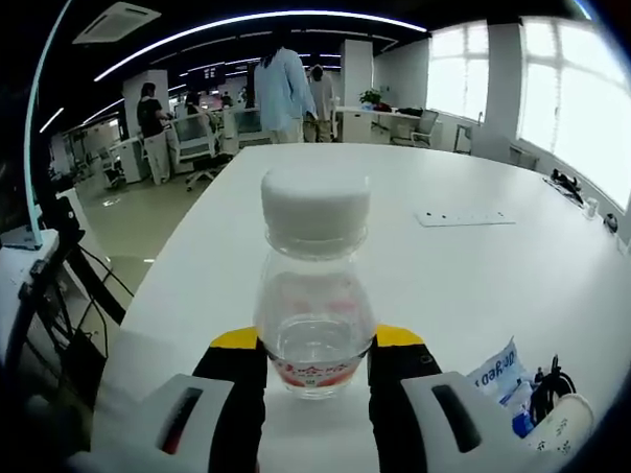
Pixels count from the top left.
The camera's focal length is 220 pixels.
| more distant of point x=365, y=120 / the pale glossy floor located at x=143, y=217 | point x=365, y=120 |
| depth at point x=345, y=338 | 0.3 feet |
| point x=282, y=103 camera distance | 4.4 feet |
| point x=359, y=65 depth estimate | 14.3 feet |
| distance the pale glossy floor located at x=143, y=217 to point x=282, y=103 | 6.1 feet |
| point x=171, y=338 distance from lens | 0.6 feet |
